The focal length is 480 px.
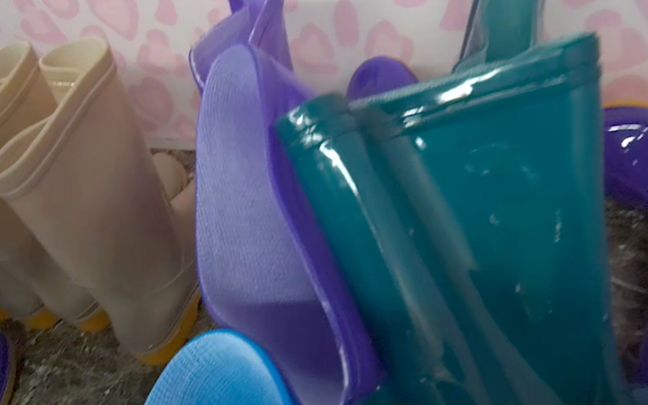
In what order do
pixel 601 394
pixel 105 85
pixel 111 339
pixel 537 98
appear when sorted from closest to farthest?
pixel 537 98
pixel 601 394
pixel 105 85
pixel 111 339

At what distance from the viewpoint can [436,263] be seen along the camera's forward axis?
0.728ft

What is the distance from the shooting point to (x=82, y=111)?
1.085 ft

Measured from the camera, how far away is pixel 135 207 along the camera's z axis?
0.398 m

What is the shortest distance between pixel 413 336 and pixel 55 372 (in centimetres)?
45.6

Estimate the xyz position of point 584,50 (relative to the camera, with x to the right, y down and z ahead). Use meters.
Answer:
(0.119, -0.065, 0.230)

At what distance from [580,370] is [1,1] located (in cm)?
77.4

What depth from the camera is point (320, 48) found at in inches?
22.89

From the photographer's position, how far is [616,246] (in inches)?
19.71

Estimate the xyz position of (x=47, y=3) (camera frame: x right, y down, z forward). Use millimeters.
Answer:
(-374, -249, 627)

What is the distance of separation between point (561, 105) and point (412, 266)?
10.4cm

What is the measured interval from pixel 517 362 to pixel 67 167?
0.298m

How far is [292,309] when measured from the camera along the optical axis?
22.4cm

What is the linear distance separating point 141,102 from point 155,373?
39.8 cm

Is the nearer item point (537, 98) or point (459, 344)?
point (459, 344)

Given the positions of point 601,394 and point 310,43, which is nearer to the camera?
point 601,394

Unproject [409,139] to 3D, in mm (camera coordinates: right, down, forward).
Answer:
(43, -29, 246)

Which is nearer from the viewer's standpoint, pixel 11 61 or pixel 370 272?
pixel 370 272

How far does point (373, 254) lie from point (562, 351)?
13.1cm

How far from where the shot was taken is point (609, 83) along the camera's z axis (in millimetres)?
533

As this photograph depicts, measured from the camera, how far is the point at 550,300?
10.05 inches

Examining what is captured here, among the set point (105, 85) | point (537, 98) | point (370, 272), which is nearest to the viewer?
point (370, 272)

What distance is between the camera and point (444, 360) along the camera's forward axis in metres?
0.209
